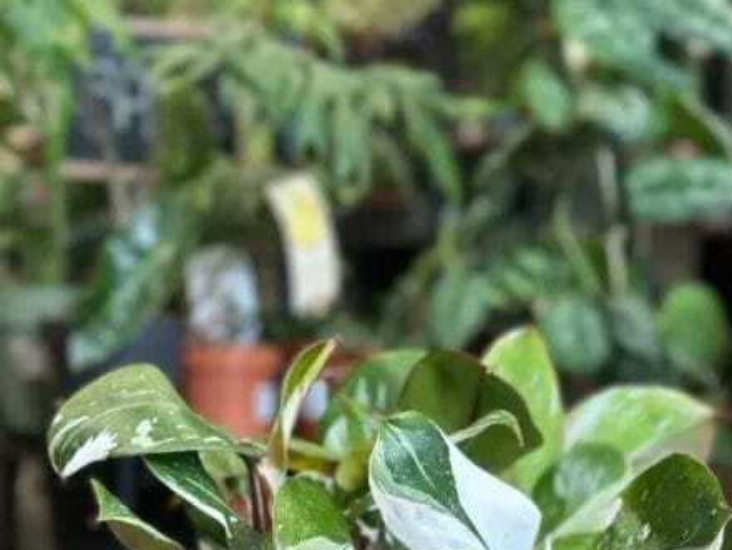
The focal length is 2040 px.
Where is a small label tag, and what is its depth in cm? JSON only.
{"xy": [307, 243], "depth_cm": 164.9}
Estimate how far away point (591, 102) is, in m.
1.670
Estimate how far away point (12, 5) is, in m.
1.312
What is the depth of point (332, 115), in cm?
160.9
